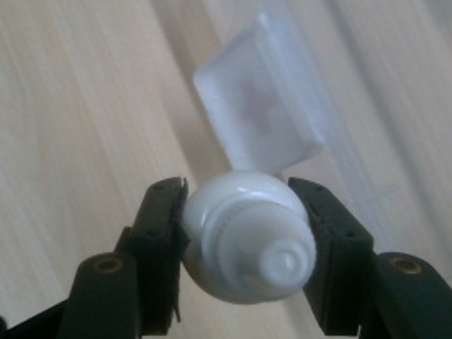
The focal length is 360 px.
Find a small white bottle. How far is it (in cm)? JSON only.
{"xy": [244, 235], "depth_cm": 7.2}
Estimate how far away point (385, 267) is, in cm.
6.8
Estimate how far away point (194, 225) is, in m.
0.084
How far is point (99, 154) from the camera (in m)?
0.237
